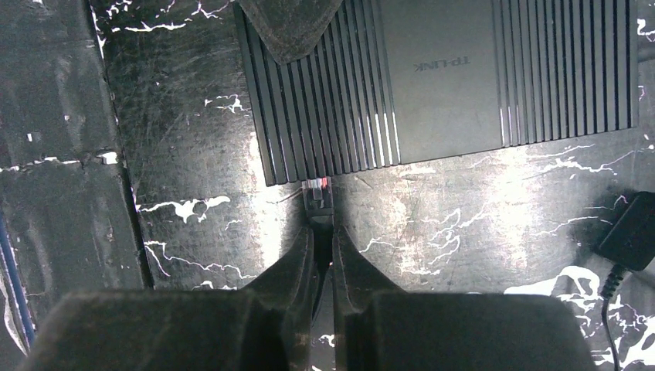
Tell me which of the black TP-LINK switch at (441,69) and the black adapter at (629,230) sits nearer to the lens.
the black TP-LINK switch
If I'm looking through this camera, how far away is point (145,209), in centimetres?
16 cm
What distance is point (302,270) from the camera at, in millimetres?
91 mm
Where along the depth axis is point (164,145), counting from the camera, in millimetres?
152 mm
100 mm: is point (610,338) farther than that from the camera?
yes
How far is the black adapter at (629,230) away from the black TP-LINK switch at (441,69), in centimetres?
11 cm
